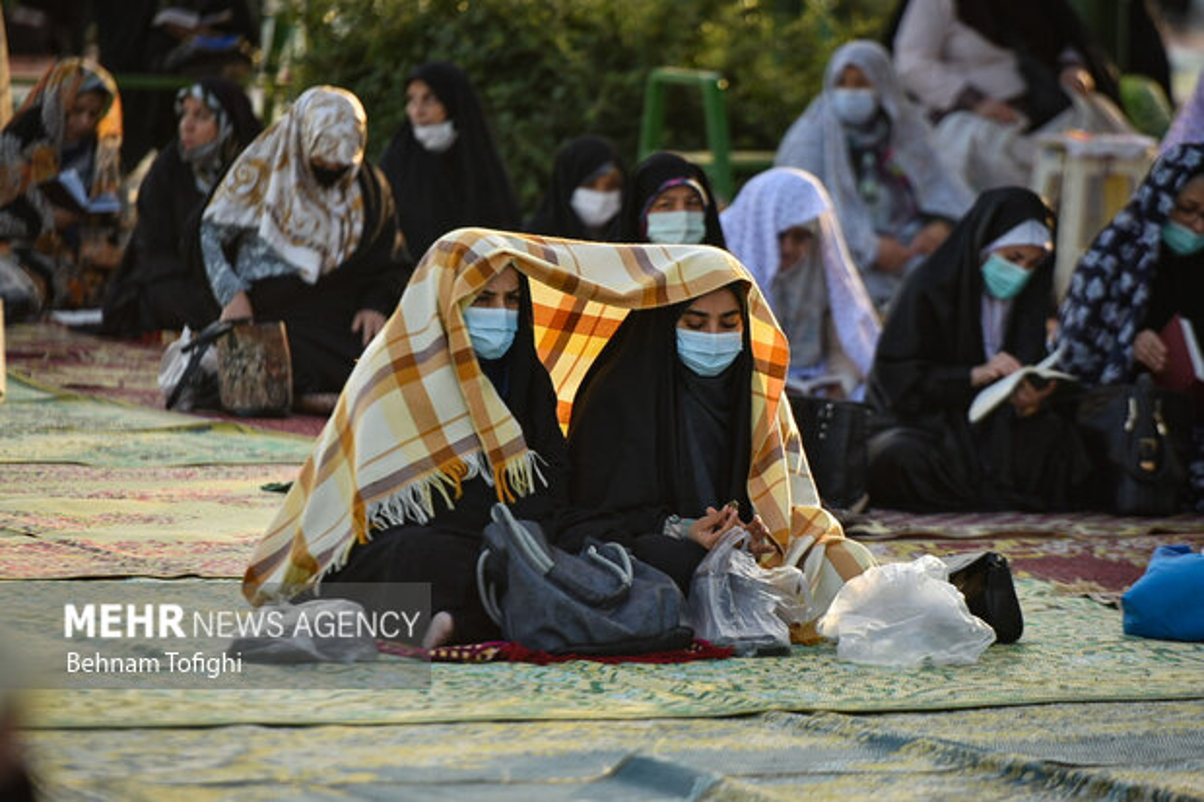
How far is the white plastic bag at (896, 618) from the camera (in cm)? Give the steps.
Edges: (818, 631), (989, 625)
True size ≈ 35.7 cm
Size in the image = sqrt((989 - 818)^2 + (631 - 625)^2) = 171 px
Focal length ≈ 4410 px
Depth = focal length * true size / size in the image = 4410 * 35.7 / 171 = 920.7 cm
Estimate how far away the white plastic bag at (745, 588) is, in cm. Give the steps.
Edges: (743, 529), (698, 639)
True size ≈ 24.8 cm
Size in the image = sqrt((743 - 698)^2 + (639 - 529)^2) = 119 px
Depth = focal length * true size / size in the image = 4410 * 24.8 / 119 = 919.1 cm
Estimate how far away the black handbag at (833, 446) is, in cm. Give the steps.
Edges: (815, 396), (848, 511)
True size ≈ 35.2 cm
Size in the image = sqrt((848 - 815)^2 + (511 - 396)^2) = 120 px
Depth = focal length * true size / size in the image = 4410 * 35.2 / 120 = 1293.6 cm
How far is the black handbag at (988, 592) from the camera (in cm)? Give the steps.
Edges: (974, 553), (998, 644)
True size ≈ 20.5 cm
Size in the image = sqrt((998 - 974)^2 + (644 - 553)^2) = 94 px
Depth = focal length * true size / size in the image = 4410 * 20.5 / 94 = 961.8 cm
